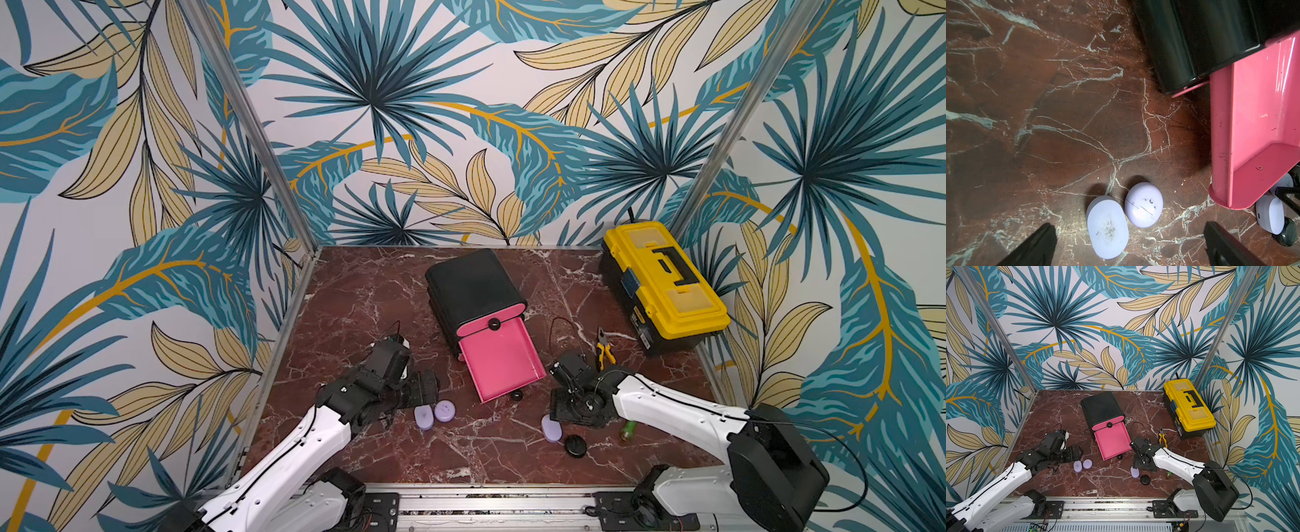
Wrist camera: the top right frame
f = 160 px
fingers to the oval case @ (1107, 227) how far
Give it in cm. A rough figure will do. 8 cm
